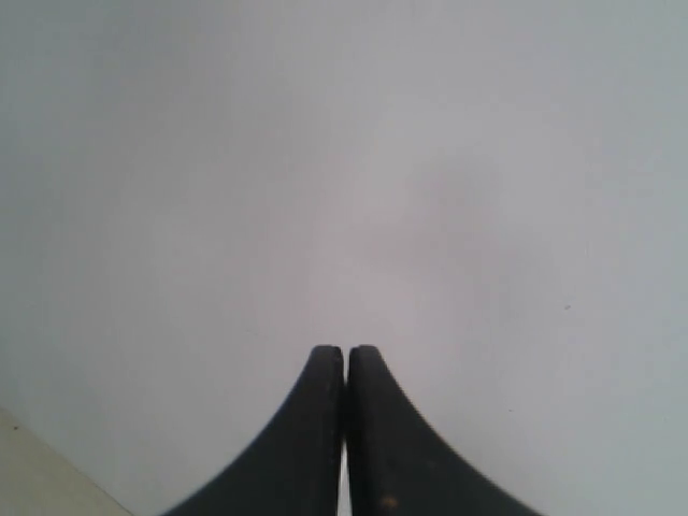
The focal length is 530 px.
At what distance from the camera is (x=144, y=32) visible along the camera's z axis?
61.8cm

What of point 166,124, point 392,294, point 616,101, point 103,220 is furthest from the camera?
point 103,220

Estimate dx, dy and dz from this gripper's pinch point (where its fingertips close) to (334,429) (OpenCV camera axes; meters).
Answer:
(-0.001, 0.000, -0.032)

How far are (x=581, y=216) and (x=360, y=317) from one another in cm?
23.4

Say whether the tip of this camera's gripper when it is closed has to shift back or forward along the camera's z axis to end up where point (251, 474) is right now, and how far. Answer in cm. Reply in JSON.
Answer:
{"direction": "back", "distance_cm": 5.1}

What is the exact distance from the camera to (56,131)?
0.723 m

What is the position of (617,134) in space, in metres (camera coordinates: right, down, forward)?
(0.217, -0.081, 0.422)

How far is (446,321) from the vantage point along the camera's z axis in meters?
0.513

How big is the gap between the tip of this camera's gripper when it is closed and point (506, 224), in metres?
0.384

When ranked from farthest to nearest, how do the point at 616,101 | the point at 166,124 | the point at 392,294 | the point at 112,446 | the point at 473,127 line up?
the point at 112,446 → the point at 166,124 → the point at 392,294 → the point at 473,127 → the point at 616,101

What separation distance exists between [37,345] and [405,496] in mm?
920

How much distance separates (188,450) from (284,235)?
0.342 m

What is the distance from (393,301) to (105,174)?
0.418 m

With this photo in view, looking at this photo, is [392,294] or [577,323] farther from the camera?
[392,294]

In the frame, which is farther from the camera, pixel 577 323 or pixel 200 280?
pixel 200 280

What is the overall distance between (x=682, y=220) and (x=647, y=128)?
76mm

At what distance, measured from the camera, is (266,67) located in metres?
0.554

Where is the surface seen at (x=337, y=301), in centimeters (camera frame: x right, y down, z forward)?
(-0.6, 6.9, 56.5)

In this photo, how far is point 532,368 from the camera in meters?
0.484

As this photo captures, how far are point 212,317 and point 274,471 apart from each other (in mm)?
603

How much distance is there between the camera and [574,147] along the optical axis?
0.438 meters

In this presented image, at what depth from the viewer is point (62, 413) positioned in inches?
32.68

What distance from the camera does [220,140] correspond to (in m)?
0.599

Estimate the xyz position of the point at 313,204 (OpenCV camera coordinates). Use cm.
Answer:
(-3.1, -3.4, 55.8)

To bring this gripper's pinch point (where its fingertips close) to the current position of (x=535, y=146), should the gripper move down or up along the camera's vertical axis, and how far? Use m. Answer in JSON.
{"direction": "up", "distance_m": 0.108}

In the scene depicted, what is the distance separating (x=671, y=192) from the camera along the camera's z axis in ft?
1.357

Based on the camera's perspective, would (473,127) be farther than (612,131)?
Yes
